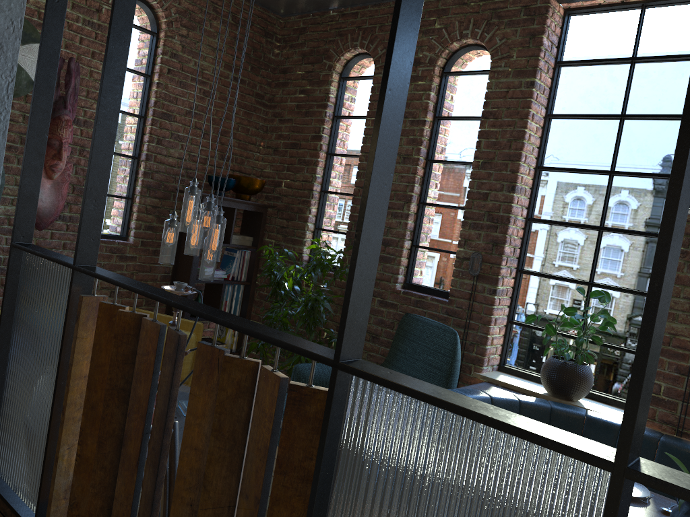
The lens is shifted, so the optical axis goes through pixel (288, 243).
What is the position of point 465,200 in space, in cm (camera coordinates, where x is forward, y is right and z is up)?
(407, 121, 29)

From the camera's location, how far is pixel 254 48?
16.5ft

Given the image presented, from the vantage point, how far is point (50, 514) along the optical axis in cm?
125

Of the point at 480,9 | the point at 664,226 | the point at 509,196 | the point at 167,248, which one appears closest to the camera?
the point at 664,226

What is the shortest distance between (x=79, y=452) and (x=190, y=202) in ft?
5.79

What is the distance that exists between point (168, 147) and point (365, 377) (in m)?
4.05

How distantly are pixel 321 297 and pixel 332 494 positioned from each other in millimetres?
3282

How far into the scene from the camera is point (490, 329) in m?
3.75

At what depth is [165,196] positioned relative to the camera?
15.1 feet

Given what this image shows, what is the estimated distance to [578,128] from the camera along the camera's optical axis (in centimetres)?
375

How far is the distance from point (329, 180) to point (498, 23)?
172 centimetres

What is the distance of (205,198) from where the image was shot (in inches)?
175

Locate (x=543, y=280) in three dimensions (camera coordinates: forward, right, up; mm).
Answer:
(3824, 1641, -240)

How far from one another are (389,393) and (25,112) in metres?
3.63

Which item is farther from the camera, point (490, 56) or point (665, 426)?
point (490, 56)

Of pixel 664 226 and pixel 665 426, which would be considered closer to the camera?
pixel 664 226

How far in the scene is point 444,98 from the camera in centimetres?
424

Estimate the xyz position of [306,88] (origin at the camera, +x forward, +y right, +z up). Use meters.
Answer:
(4.95, 0.15, 1.29)

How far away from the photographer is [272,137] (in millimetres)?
5175

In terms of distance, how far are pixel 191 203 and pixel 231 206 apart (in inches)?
70.9

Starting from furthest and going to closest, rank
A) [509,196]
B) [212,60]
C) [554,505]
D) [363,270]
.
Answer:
[212,60], [509,196], [363,270], [554,505]

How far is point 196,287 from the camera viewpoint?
497 cm

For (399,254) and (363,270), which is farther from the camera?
(399,254)
